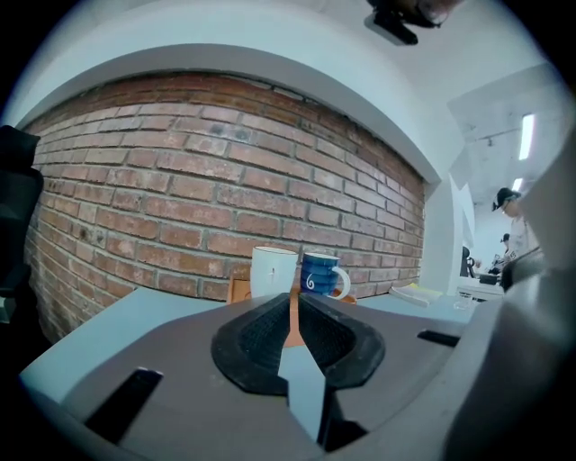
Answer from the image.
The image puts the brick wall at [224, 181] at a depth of 302 mm.
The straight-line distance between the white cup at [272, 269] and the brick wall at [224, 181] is 249 mm.
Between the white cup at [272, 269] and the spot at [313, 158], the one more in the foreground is the white cup at [272, 269].
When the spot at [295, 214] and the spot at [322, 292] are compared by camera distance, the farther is the spot at [295, 214].
